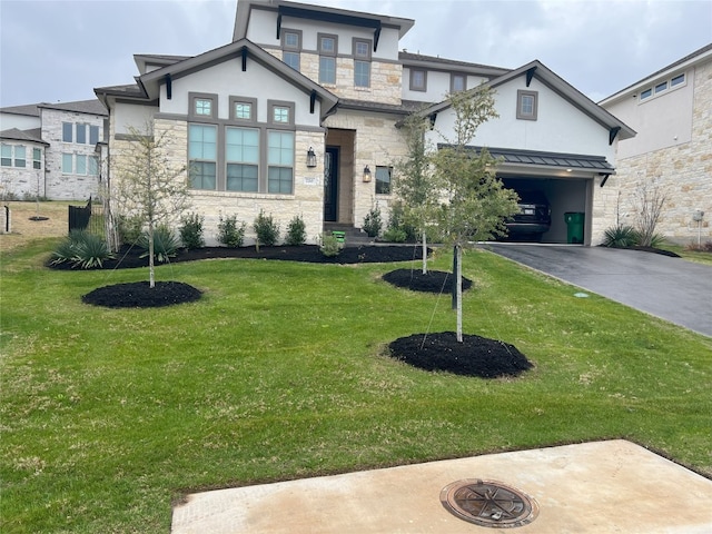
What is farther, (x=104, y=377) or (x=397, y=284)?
(x=397, y=284)

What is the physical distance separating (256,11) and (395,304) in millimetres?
14276

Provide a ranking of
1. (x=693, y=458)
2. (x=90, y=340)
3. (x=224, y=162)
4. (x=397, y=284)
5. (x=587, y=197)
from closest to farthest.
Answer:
(x=693, y=458) → (x=90, y=340) → (x=397, y=284) → (x=224, y=162) → (x=587, y=197)

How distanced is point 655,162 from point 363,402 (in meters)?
23.4

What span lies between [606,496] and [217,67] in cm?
1516

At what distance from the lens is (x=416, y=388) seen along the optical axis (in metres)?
5.68

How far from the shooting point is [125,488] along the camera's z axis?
11.5 ft

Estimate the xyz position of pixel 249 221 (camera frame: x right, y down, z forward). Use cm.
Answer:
(-326, -138, 1589)

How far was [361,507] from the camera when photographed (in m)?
3.34

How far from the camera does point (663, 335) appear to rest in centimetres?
830

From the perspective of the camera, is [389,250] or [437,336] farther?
[389,250]

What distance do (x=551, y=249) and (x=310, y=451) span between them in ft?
51.0

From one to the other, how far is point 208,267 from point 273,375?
7025 millimetres

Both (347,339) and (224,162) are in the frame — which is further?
(224,162)

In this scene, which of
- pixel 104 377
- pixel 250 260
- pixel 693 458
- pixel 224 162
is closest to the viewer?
pixel 693 458

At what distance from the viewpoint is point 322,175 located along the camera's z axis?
1638 centimetres

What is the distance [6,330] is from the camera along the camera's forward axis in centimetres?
737

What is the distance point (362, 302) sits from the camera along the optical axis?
9734mm

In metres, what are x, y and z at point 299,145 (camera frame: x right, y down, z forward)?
(-1.75, -3.79, 16.12)

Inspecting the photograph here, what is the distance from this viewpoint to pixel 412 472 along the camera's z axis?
3.90m

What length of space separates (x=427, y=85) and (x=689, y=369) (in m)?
17.6

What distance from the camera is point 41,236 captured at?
1747cm

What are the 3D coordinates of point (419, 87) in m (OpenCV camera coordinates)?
(2.69, -7.56, 21.78)
